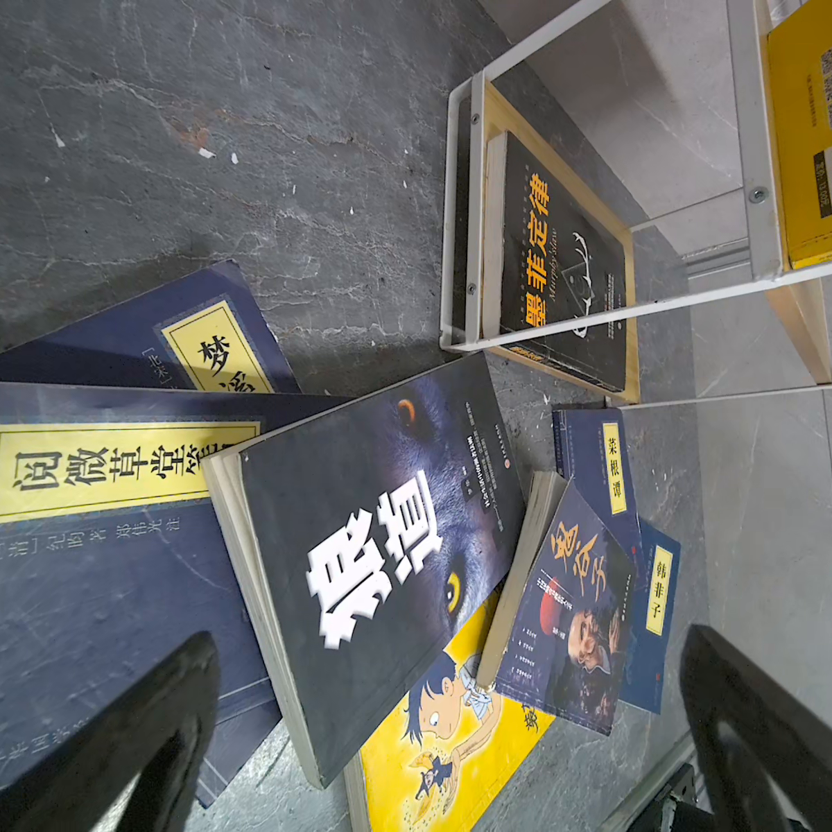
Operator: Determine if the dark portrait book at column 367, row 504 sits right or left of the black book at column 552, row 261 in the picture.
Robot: left
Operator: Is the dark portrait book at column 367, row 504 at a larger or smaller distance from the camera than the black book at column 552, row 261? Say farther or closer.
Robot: closer
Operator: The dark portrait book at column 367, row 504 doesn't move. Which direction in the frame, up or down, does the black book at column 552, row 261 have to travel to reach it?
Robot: down
